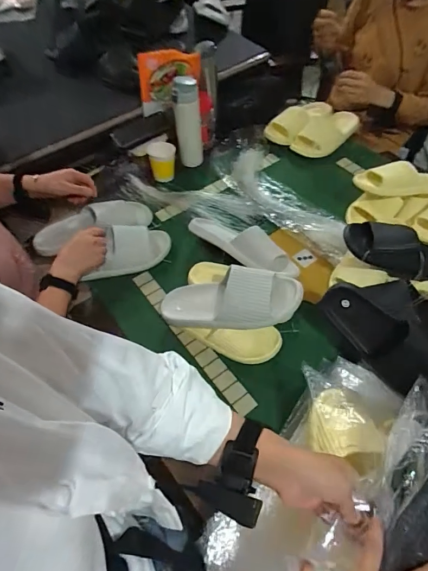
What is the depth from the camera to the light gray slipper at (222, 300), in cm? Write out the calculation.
Edges: (165, 295), (302, 300)
True size across the line of sight ~ 26.5 cm
Apparent size = sqrt((302 - 165)**2 + (300 - 295)**2) = 137 px
Focal length ~ 380 px
Distance = focal length * true size / apparent size = 380 * 26.5 / 137 = 73.5 cm
